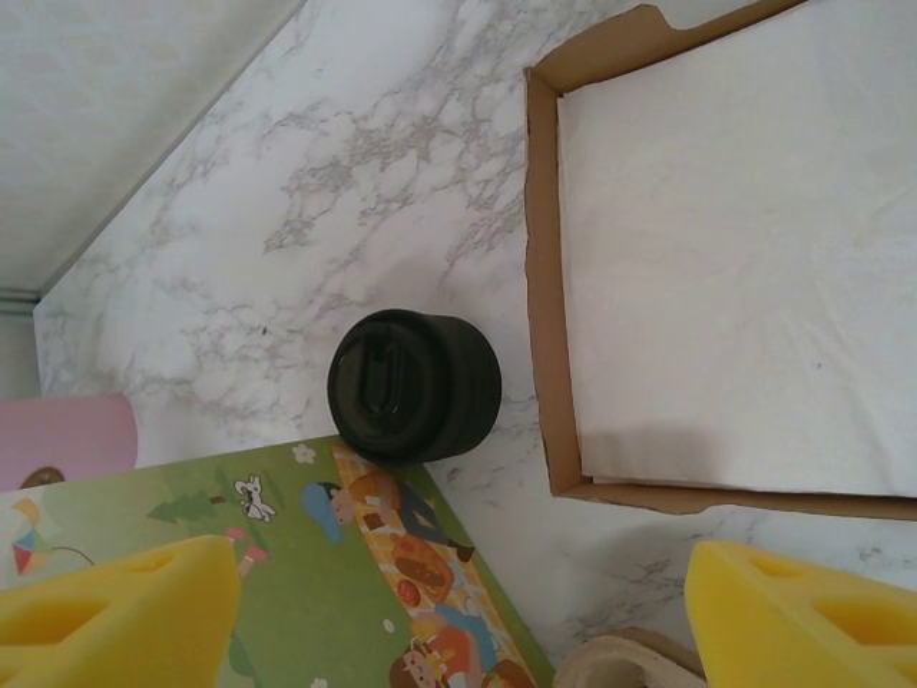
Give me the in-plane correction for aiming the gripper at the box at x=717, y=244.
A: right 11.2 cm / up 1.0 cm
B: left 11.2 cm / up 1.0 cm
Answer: A
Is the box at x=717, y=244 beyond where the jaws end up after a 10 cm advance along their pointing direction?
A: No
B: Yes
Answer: B
